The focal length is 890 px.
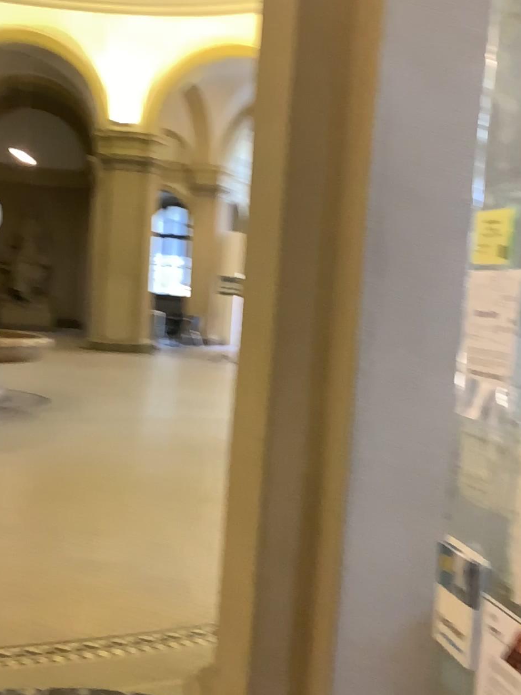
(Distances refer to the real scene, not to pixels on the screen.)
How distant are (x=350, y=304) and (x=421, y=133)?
0.49 m

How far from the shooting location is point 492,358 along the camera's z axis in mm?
1731

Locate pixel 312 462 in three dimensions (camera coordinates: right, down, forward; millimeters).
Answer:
(152, 332, 2552)

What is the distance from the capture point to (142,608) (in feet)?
13.9

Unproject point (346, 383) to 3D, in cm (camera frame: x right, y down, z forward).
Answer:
(23, 10, 242)

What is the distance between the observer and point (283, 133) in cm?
253

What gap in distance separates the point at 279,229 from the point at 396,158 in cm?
39

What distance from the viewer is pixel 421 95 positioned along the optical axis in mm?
2360

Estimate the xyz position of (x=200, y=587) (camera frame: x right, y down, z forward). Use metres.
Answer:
(-0.30, 1.22, 4.50)

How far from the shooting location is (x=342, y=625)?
2432 millimetres

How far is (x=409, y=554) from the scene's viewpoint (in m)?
2.44

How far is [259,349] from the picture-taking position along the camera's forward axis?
2626mm

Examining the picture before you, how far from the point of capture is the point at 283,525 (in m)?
2.57

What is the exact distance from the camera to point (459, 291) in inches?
95.2
